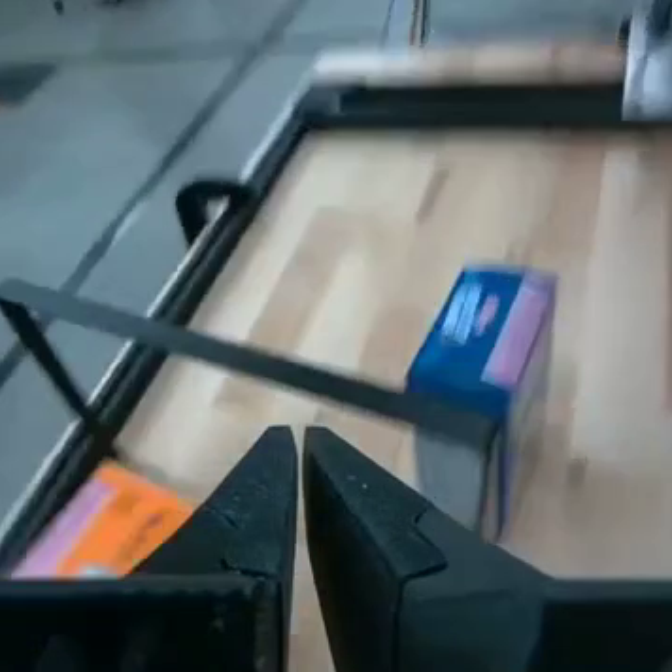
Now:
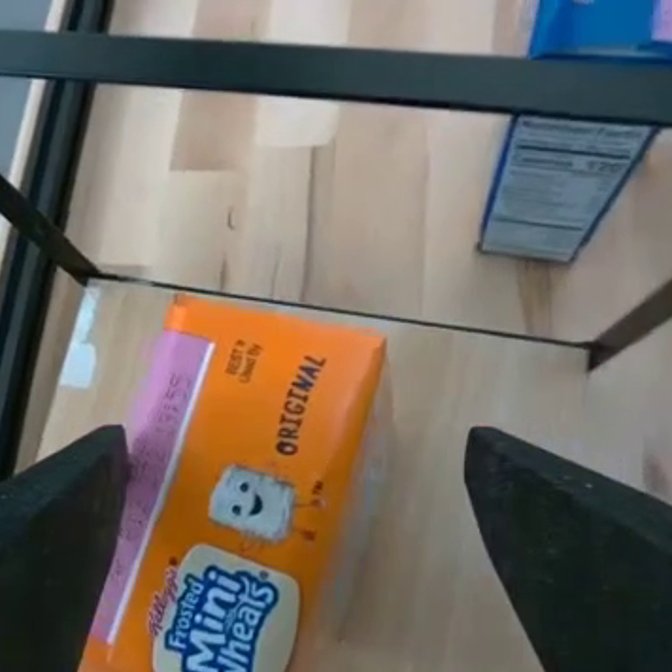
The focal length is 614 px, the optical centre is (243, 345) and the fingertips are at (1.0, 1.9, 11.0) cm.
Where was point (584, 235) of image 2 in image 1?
[477, 512]
